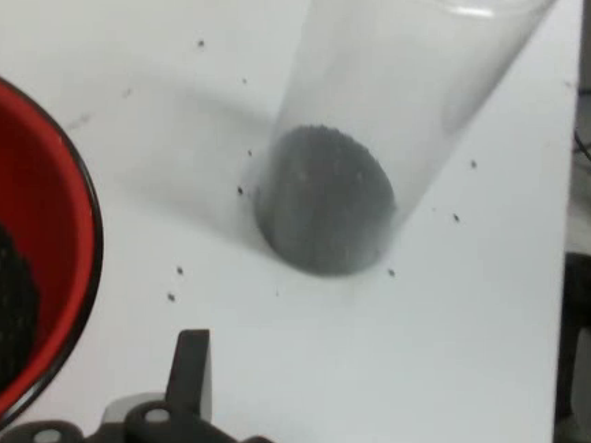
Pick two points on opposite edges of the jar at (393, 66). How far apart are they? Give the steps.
Real size: about 6.1 cm
Endpoints: (309, 9), (472, 119)
Size in the image = sqrt((472 - 309)^2 + (119 - 9)^2) = 197 px
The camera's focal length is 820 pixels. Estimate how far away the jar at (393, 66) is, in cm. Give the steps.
Depth = focal length * real size / size in the image = 820 * 6.1 / 197 = 25.4 cm
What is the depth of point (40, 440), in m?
0.129
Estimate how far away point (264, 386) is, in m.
0.328
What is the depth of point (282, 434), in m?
0.321
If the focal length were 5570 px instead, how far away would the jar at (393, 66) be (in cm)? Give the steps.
Depth = focal length * real size / size in the image = 5570 * 6.1 / 197 = 172.5 cm
